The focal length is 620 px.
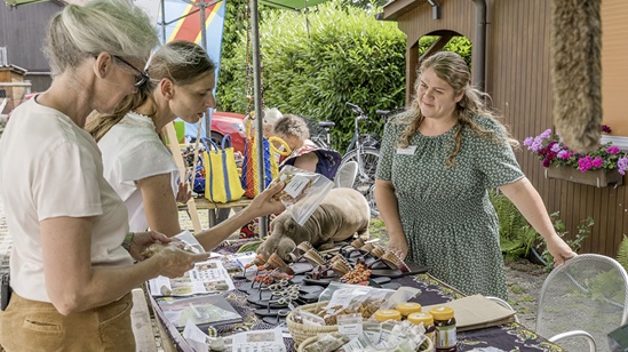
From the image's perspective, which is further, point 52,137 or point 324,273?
point 324,273

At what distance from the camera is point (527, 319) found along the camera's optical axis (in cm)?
479

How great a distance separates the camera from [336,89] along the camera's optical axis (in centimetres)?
1140

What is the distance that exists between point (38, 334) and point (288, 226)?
1.78 m

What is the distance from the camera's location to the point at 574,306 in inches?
108

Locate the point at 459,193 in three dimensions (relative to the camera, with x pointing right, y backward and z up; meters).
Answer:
(0.67, -2.89, -0.08)

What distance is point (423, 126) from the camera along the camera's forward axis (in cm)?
306

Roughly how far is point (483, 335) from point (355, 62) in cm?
941

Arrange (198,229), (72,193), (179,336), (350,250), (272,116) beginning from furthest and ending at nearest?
(272,116)
(198,229)
(350,250)
(179,336)
(72,193)

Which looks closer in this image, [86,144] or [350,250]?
[86,144]

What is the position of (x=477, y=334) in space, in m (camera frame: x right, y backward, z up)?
(0.53, -2.00, -0.51)

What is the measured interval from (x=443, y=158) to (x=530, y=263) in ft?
13.1

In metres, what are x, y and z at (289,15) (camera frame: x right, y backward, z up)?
(-0.58, -15.02, 3.87)

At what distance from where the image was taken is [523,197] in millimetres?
2831

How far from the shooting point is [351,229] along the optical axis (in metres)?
3.52

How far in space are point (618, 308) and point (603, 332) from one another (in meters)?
0.16

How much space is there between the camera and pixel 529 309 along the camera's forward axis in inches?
198

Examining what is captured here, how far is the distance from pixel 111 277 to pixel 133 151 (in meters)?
0.79

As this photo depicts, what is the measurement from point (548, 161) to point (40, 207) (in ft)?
16.8

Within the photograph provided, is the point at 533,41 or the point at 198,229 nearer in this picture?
the point at 198,229

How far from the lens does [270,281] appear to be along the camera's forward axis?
269cm

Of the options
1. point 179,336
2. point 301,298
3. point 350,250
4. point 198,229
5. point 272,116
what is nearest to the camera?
point 179,336

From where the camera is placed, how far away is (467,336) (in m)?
1.99
